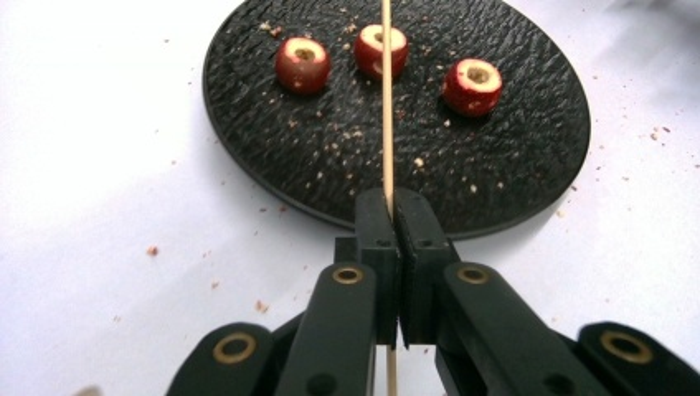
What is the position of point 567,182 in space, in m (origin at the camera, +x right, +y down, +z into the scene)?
(0.102, -0.008, 0.167)

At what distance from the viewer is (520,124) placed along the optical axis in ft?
0.646

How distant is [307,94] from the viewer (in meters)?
0.198

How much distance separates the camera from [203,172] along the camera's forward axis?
178 millimetres

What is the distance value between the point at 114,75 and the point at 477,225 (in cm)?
21.5

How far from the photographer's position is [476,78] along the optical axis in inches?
7.80

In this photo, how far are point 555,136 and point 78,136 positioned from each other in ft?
0.813

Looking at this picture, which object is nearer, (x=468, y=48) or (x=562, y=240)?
(x=562, y=240)

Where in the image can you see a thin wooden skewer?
(385, 99)

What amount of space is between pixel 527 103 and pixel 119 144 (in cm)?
22.3

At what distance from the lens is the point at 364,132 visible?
0.188 metres

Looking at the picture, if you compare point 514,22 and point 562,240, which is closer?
point 562,240

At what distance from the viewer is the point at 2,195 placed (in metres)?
0.163

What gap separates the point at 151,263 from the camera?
153mm

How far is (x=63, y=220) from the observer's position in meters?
0.159

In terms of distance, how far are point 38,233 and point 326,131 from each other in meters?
0.137

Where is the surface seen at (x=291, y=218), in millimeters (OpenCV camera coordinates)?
(-28, 10, 170)

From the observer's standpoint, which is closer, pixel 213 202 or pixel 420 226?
pixel 420 226
